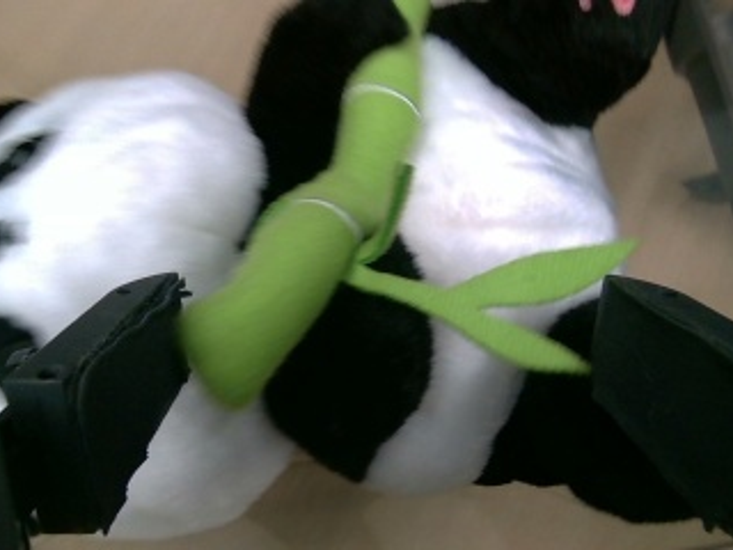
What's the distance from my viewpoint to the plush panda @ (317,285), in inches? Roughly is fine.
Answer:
Looks like 4 inches.
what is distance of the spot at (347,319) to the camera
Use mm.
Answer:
Depth: 111 millimetres.
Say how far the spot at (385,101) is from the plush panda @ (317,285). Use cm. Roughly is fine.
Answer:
Straight line: 5 centimetres.
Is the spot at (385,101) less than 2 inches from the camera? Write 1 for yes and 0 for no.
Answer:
0
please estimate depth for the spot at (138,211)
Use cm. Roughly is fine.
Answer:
10 centimetres, roughly.
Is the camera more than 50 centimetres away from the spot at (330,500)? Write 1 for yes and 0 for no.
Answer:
0
